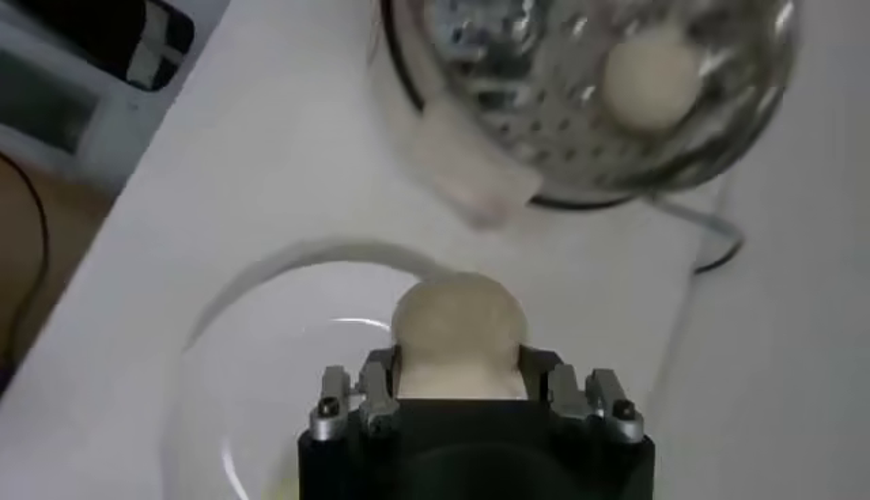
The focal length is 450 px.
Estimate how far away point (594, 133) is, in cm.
35.0
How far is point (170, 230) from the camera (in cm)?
39.7
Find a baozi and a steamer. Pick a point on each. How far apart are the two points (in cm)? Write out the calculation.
Baozi: pixel (653, 76), depth ~ 31.7 cm
Steamer: pixel (544, 95), depth ~ 33.9 cm
Gap across the image ~ 7.4 cm
Depth gap = 33.9 - 31.7 = 2.2 cm
Straight-line distance = sqrt(gap across the image**2 + depth gap**2) = sqrt(7.4**2 + 2.2**2) = 7.7 cm
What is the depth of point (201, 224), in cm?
40.4
